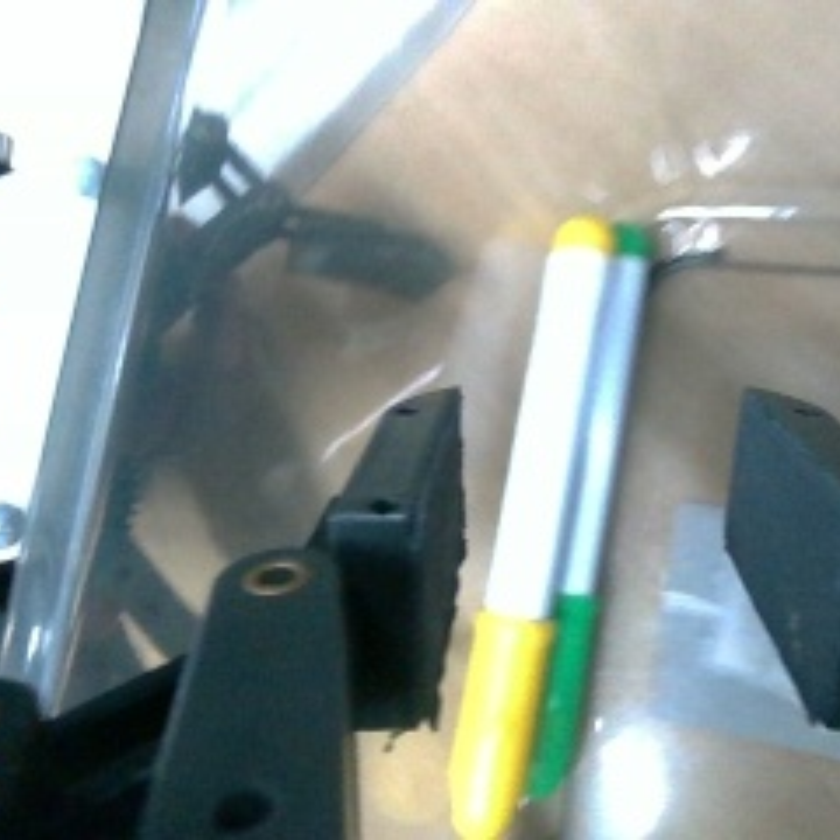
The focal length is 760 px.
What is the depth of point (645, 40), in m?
0.207
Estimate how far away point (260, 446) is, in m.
0.232
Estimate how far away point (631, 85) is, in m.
0.207
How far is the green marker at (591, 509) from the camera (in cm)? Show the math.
Actual span ≈ 13.5 cm
Edge pixels: (550, 792), (633, 224)
Span in pixels = √((633 - 550)² + (792 - 224)²) = 574 px
Depth = focal length · actual span / span in pixels = 760 · 13.5 / 574 = 17.9 cm
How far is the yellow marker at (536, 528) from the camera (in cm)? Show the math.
Actual span ≈ 1.4 cm
Edge pixels: (502, 522), (567, 534)
Span in pixels = √((567 - 502)² + (534 - 522)²) = 66 px
Depth = focal length · actual span / span in pixels = 760 · 1.4 / 66 = 16.1 cm
